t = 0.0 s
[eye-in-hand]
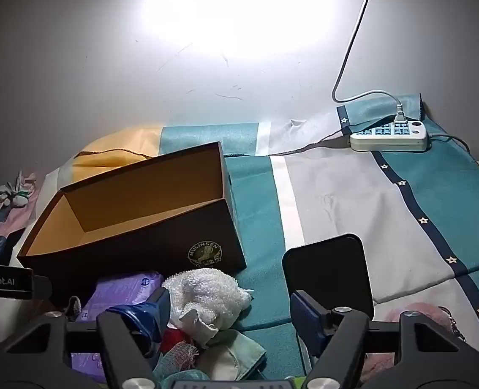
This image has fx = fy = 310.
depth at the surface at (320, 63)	66.8 cm
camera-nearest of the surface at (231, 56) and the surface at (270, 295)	The surface at (270, 295)
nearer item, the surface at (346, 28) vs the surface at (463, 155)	The surface at (463, 155)
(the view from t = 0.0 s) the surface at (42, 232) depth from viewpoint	44.5 cm
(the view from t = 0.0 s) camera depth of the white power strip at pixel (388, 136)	58.5 cm
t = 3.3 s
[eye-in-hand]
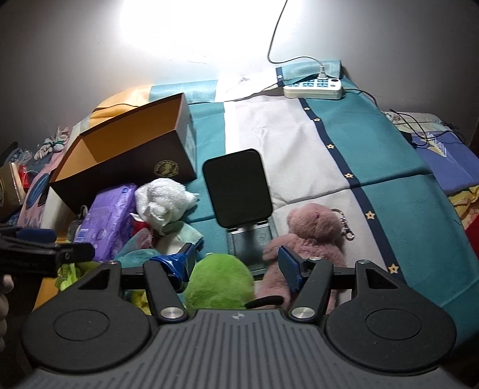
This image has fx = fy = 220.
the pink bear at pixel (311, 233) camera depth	24.5 cm
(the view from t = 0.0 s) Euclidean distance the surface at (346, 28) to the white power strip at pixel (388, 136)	27.0 cm
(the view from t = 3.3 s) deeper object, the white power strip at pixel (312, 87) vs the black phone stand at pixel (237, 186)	The white power strip
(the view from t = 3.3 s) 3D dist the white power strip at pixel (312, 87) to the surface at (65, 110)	96.7 cm
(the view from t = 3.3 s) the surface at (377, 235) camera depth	26.5 cm
